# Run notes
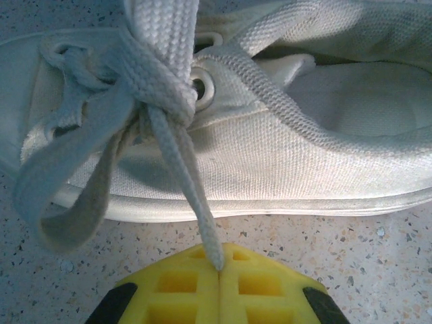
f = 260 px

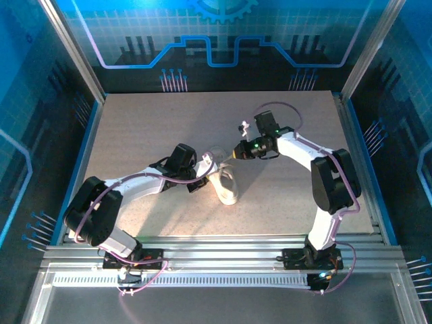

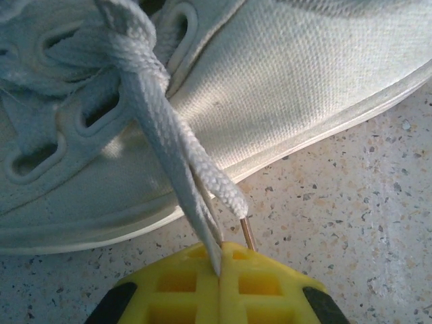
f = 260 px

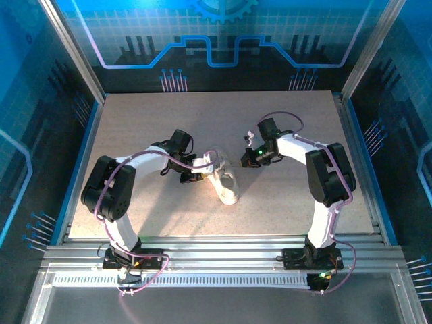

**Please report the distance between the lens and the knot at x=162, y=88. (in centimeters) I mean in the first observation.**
Roughly 6.5 centimeters

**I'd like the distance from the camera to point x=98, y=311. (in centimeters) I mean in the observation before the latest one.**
Roughly 5.4 centimeters

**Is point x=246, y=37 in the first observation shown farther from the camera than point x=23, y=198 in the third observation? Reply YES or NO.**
NO

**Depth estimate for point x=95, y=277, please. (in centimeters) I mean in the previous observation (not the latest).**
Roughly 12.8 centimeters

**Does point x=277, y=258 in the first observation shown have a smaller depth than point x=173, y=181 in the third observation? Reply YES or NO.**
NO

